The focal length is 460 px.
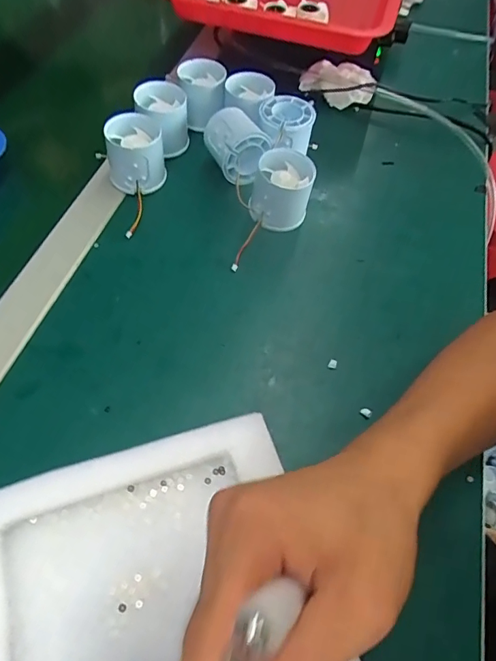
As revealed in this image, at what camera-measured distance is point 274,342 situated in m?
0.37

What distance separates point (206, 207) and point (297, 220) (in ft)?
0.29

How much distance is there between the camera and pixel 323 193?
46.4 centimetres

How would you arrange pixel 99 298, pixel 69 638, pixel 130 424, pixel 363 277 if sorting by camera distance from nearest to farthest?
pixel 69 638 < pixel 130 424 < pixel 99 298 < pixel 363 277

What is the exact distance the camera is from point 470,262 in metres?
0.43

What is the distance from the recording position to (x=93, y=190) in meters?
0.44

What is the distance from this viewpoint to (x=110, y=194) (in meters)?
0.45

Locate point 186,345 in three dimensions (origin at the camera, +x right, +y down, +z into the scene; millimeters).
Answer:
(-49, 12, 365)

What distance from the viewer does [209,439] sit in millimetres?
292

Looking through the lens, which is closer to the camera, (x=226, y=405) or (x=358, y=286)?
(x=226, y=405)

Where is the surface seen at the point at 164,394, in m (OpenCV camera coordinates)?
(-0.062, 0.047, 0.338)

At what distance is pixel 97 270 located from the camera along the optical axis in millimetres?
391

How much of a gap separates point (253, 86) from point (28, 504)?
1.424 feet

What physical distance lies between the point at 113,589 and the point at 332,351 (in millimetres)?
220

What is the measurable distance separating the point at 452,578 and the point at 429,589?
0.61 inches

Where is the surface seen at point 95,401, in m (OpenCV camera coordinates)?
(-0.110, 0.052, 0.332)

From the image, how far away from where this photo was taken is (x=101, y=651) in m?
0.24

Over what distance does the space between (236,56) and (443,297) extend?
0.40m

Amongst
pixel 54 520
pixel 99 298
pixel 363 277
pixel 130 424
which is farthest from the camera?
pixel 363 277

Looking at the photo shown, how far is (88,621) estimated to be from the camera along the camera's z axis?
0.25 m

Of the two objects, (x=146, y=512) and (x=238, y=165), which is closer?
(x=146, y=512)

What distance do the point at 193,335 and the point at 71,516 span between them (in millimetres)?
156

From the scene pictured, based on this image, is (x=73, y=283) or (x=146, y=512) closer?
(x=146, y=512)
